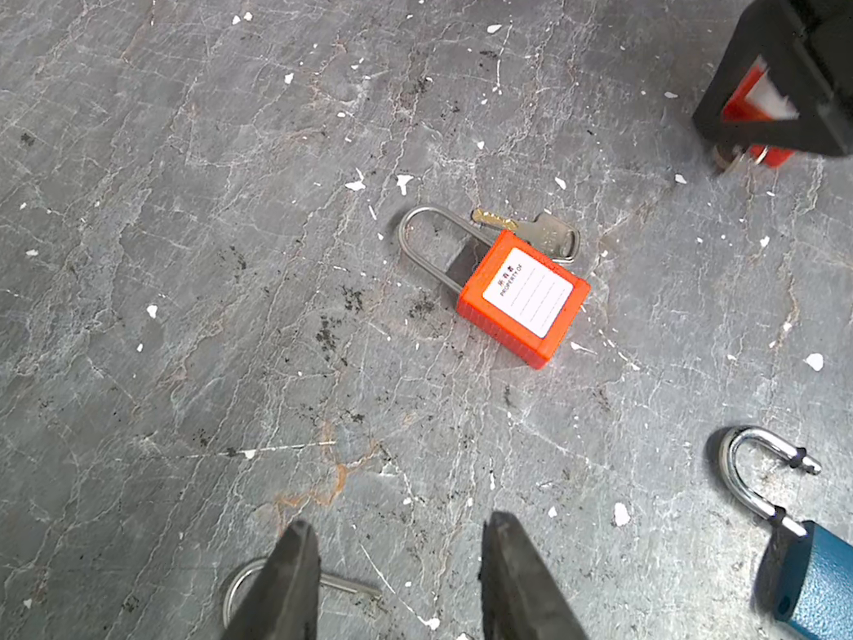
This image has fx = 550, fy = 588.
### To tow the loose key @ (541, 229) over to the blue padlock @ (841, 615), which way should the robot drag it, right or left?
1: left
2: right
2: right

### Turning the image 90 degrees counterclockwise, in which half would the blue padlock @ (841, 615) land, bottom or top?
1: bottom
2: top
2: top

